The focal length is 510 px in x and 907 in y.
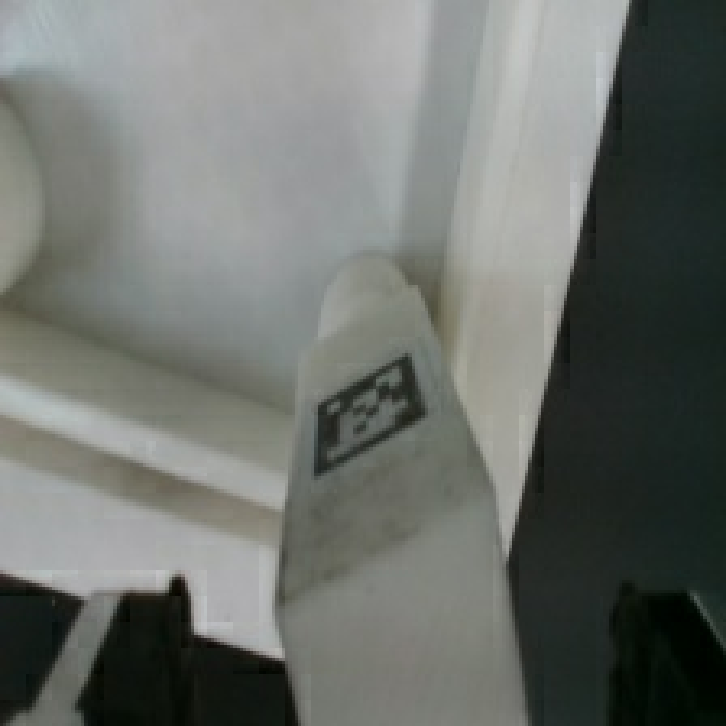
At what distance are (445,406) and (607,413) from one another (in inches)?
4.30

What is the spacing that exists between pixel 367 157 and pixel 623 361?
94mm

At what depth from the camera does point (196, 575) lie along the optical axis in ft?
0.49

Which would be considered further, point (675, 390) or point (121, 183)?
point (675, 390)

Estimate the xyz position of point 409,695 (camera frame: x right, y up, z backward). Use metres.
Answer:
(0.006, -0.028, -0.074)

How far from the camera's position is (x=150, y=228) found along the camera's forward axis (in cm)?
15.3

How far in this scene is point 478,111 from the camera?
5.66 inches

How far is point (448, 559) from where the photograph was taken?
0.232ft

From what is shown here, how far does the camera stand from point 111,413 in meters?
0.14

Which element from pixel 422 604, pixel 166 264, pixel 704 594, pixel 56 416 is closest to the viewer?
pixel 422 604

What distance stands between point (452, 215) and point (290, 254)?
0.165ft

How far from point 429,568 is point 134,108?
12.1cm

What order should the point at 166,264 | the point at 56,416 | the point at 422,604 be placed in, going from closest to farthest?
1. the point at 422,604
2. the point at 56,416
3. the point at 166,264

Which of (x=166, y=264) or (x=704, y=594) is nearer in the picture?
(x=166, y=264)

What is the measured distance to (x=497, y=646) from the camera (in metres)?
0.07

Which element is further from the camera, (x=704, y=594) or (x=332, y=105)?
(x=704, y=594)

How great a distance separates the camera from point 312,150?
5.98 inches

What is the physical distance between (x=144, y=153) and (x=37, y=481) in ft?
0.19

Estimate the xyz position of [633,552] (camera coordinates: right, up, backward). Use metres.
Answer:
(0.096, -0.040, -0.185)

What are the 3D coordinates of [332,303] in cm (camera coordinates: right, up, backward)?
(-1.1, 0.9, -15.1)

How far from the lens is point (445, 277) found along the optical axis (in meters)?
0.16

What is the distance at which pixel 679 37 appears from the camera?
0.15 meters

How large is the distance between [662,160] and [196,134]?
142 millimetres
